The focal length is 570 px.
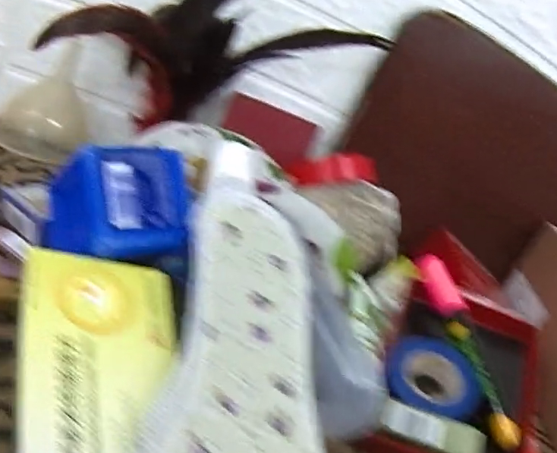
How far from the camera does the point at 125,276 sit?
24.5cm

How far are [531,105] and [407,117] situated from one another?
12.3cm

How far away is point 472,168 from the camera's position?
52.0 cm

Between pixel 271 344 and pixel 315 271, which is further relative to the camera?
pixel 315 271

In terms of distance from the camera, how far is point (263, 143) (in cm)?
48.0

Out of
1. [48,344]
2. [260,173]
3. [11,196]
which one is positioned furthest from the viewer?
[260,173]

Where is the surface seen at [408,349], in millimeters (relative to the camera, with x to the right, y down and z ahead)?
(78, 73, 329)

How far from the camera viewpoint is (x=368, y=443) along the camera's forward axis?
0.284 meters

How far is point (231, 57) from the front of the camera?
0.452 metres

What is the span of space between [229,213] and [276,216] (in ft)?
0.100

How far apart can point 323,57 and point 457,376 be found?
0.306 m

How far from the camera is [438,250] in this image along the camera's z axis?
1.661 feet

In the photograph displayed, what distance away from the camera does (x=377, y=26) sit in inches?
19.13

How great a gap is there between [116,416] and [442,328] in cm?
23.1

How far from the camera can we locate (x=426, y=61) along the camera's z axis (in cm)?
48.5

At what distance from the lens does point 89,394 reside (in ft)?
0.633

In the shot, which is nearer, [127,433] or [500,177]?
[127,433]

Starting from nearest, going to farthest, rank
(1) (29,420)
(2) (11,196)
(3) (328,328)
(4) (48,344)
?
(1) (29,420), (4) (48,344), (3) (328,328), (2) (11,196)

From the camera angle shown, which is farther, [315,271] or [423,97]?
[423,97]

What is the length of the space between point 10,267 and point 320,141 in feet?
1.048

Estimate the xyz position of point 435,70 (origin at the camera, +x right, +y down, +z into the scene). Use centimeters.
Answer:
(13.8, -14.6, 48.8)

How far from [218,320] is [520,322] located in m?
0.237

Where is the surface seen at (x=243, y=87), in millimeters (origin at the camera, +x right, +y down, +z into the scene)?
(-31, -125, 497)
